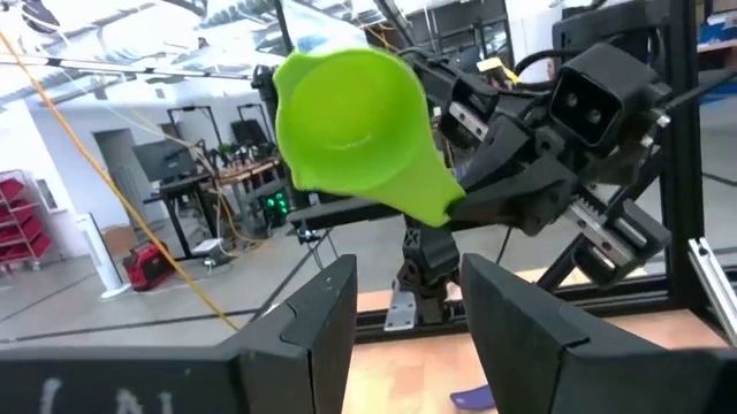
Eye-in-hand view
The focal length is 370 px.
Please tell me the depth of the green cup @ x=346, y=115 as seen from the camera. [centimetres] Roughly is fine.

About 18 centimetres.

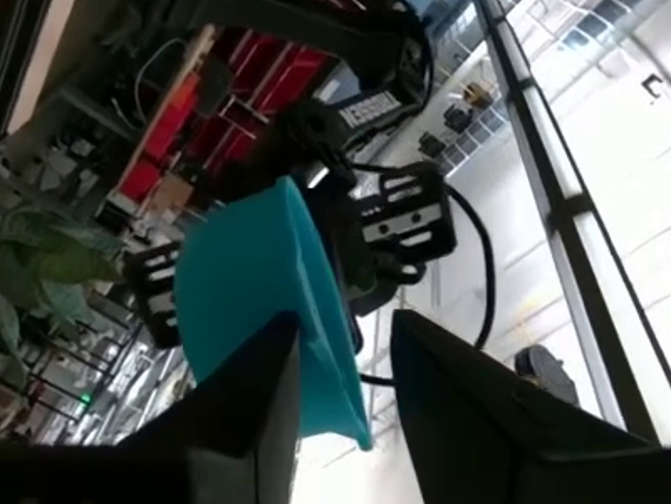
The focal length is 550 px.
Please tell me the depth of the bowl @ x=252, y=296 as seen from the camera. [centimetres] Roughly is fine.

About 12 centimetres.

